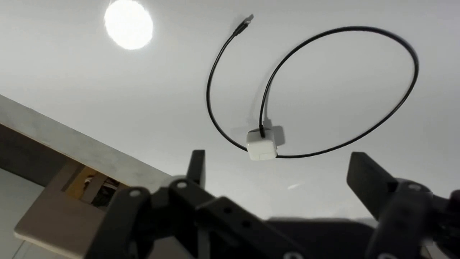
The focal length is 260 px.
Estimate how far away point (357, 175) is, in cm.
14.9
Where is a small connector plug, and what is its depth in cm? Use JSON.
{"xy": [245, 24], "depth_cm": 32.1}
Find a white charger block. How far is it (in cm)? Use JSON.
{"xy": [262, 147], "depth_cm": 42.7}
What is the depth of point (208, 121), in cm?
43.4
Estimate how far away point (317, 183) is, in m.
0.525
